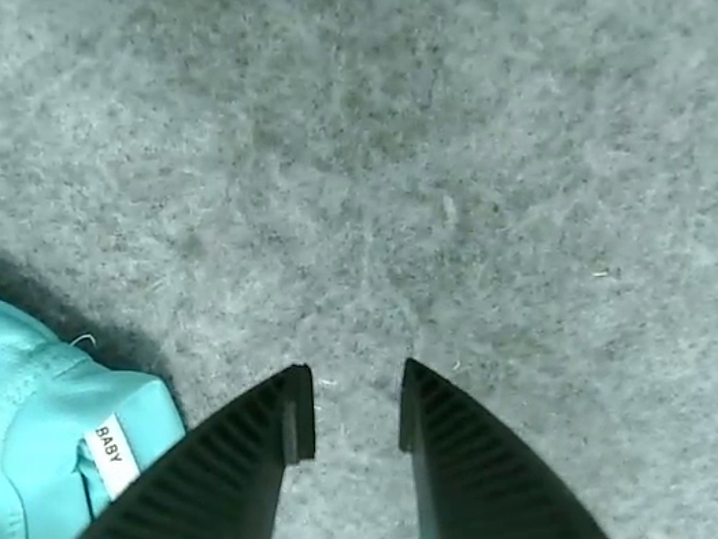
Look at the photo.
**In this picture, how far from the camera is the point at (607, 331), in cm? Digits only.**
18.5

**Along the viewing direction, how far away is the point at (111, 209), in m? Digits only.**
0.157

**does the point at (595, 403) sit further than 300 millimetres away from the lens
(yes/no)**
No.

